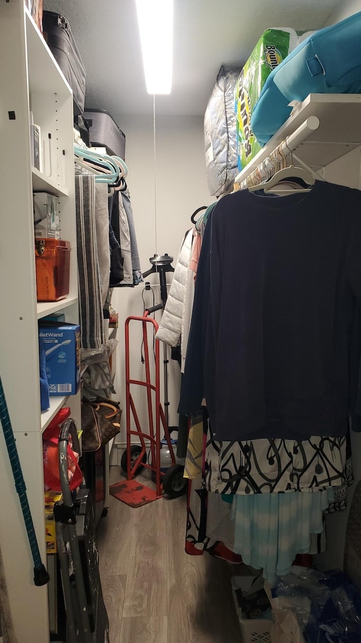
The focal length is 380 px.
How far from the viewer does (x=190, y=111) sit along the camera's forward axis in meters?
2.79

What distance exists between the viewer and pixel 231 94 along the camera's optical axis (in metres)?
2.01

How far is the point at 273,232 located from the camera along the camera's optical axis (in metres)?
1.16

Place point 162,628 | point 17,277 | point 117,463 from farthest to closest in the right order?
point 117,463 > point 162,628 > point 17,277

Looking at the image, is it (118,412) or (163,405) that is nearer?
(118,412)

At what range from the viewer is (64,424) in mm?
1225

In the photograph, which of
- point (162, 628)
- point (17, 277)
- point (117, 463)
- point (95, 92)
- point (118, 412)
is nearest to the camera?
point (17, 277)

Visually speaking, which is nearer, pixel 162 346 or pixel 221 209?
pixel 221 209

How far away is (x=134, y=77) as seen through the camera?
89.7 inches

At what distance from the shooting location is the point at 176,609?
172cm

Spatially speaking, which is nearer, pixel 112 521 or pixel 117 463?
pixel 112 521

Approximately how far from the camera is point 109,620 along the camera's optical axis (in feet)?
5.44

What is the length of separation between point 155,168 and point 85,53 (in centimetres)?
97

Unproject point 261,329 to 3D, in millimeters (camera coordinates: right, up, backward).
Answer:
(243, -23, -1155)

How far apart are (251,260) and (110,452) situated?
7.40 feet

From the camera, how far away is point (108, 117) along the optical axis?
227cm

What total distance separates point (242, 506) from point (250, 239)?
2.81 ft

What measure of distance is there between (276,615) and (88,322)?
1.24 metres

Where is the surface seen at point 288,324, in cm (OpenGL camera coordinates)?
(33, -1, -118)

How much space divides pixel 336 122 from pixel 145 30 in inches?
41.8

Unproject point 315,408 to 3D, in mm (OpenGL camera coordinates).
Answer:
(416, -268, -1184)

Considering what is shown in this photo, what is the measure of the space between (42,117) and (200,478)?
1538 mm

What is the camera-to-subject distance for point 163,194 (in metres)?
2.95
